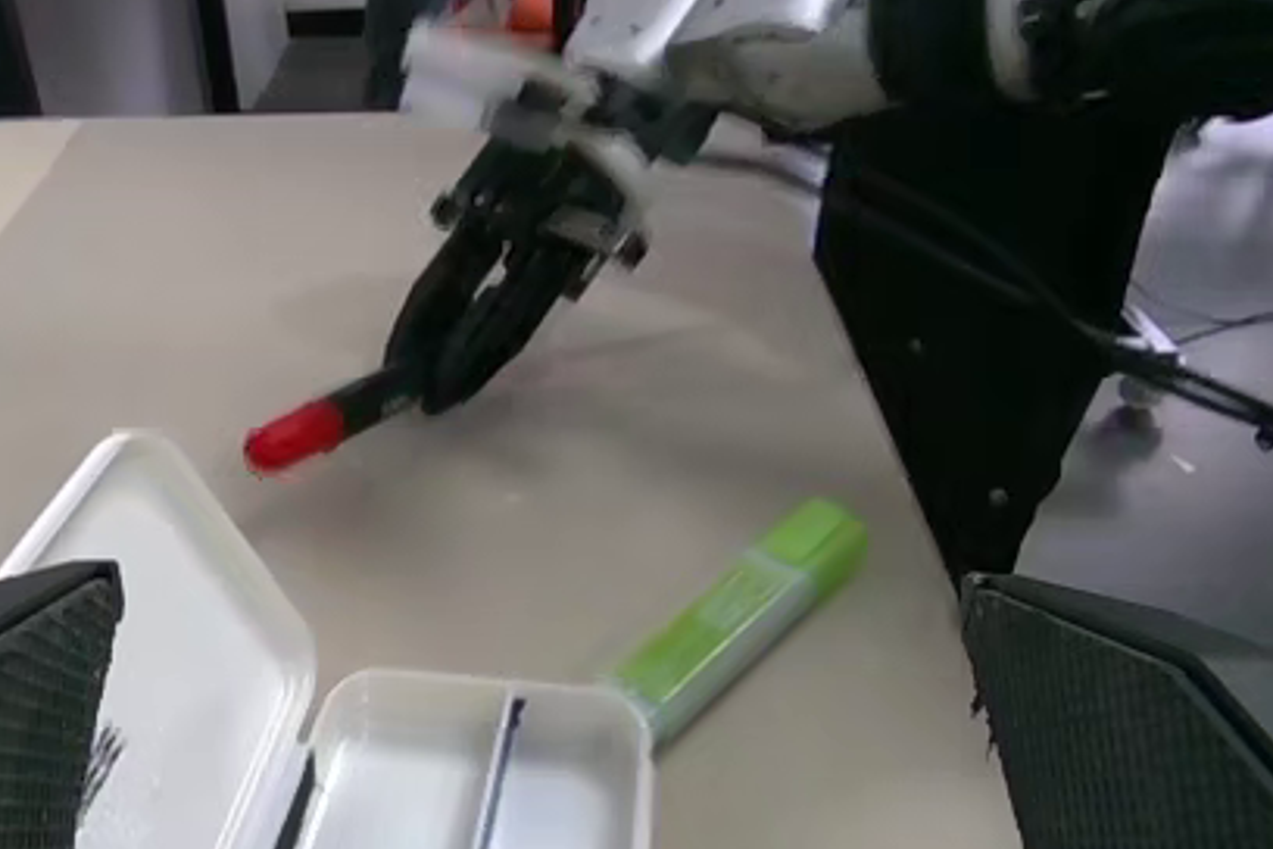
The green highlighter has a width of 2.3 centimetres.
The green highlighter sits 35.8 centimetres from the camera.
